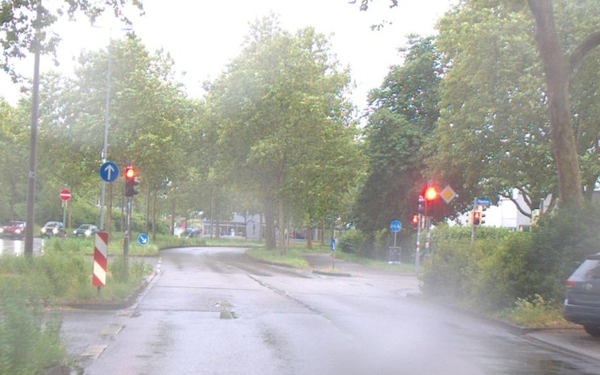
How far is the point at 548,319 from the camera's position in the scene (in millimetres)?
19226

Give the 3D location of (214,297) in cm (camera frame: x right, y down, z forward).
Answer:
(-201, 245, 2404)

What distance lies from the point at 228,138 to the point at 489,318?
4279 cm

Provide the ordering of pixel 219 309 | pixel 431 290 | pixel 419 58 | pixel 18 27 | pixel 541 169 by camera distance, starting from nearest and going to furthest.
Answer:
1. pixel 219 309
2. pixel 18 27
3. pixel 431 290
4. pixel 541 169
5. pixel 419 58

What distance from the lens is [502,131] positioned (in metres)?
55.2

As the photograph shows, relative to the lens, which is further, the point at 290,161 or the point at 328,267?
the point at 290,161

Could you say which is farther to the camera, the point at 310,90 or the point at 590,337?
the point at 310,90

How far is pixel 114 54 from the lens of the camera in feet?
209

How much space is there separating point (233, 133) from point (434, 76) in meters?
16.6

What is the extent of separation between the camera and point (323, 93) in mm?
65331

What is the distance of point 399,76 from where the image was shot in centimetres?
7118

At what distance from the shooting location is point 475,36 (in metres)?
54.4

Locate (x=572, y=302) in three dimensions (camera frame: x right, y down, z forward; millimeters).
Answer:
(4605, 1846, 17385)

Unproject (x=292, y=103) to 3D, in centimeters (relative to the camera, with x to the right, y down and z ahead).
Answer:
(-50, -478, 6167)

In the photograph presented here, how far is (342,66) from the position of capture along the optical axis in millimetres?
68320

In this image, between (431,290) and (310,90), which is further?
(310,90)

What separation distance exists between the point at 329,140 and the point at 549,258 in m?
43.5

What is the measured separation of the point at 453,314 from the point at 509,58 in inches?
1349

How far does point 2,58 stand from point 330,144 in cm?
4179

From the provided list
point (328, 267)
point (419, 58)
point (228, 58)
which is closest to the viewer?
point (328, 267)

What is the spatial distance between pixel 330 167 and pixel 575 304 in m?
46.2

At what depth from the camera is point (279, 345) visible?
14.1 metres

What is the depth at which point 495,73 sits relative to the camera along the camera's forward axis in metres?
55.8
